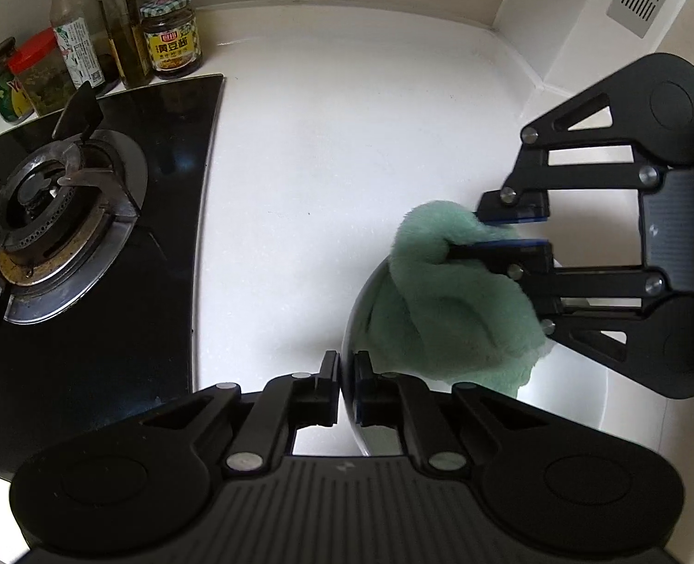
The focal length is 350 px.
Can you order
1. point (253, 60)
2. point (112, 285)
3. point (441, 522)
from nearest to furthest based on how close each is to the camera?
point (441, 522), point (112, 285), point (253, 60)

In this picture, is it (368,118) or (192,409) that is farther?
(368,118)

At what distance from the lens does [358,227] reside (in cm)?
24.4

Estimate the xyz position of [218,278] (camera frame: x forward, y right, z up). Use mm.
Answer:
(214, -84, 2)

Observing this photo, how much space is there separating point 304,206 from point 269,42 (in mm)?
254

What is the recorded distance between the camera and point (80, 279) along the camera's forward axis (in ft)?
0.635

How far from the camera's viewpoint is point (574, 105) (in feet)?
0.286

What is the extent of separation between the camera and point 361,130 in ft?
0.930

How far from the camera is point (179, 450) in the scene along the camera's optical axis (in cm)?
5.7

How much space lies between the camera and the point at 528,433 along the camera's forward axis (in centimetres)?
6.3

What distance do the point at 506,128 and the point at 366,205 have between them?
0.211m

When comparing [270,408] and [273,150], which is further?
[273,150]

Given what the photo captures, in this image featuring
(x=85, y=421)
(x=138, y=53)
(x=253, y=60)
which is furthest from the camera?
(x=253, y=60)

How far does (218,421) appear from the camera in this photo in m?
0.075

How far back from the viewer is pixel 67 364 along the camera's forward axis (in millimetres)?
171

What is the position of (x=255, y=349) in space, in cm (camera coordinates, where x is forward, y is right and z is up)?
(20.0, -5.5, -4.1)

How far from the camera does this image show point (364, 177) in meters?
0.262

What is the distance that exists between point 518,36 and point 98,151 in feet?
1.610

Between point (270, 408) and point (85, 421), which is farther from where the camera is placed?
point (85, 421)

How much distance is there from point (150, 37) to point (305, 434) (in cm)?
38.1

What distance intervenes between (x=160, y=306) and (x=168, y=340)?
0.024 m

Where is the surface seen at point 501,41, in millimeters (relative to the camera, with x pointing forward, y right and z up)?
(344, 210, 327)

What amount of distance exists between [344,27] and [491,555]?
466 millimetres
